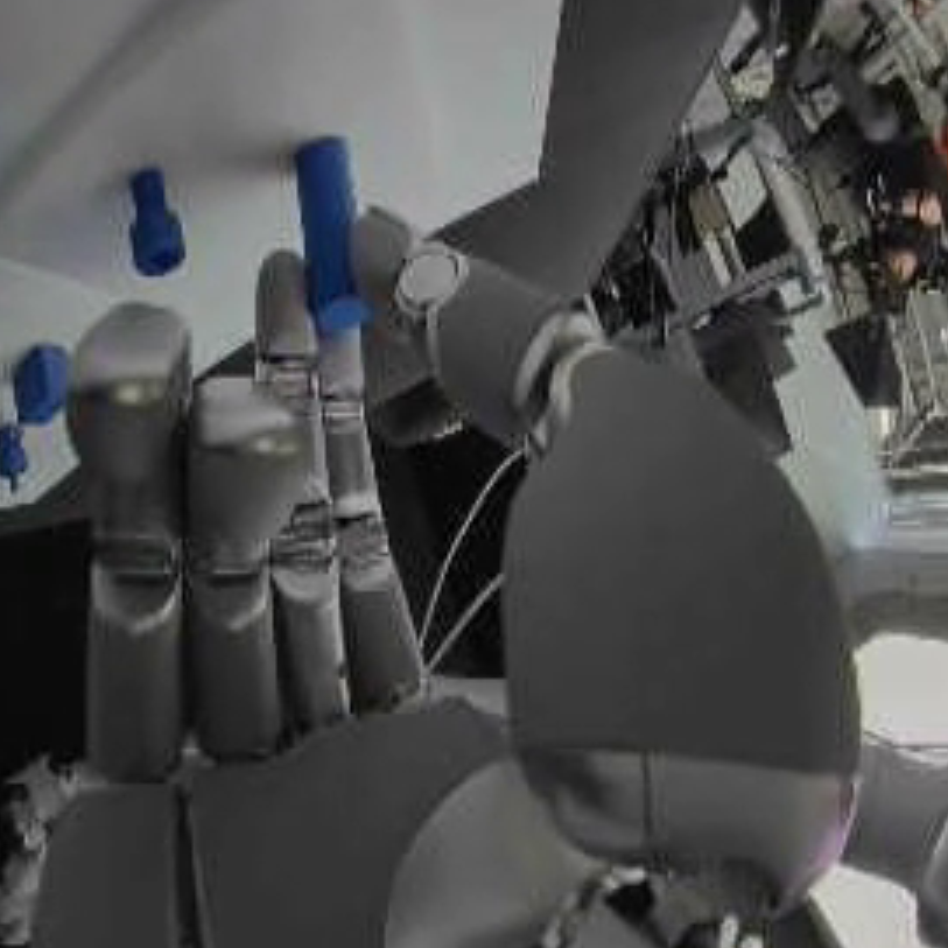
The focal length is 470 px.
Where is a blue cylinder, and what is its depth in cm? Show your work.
Position in the image: (155, 232)
Edges: (157, 169), (157, 274)
Span in pixels = 274 - 169 = 105 px
Physical span ~ 2.3 cm
Depth = focal length * physical span / span in pixels = 470 * 2.3 / 105 = 10.3 cm
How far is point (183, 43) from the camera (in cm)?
8.0
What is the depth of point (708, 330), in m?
1.183
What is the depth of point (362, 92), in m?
0.124
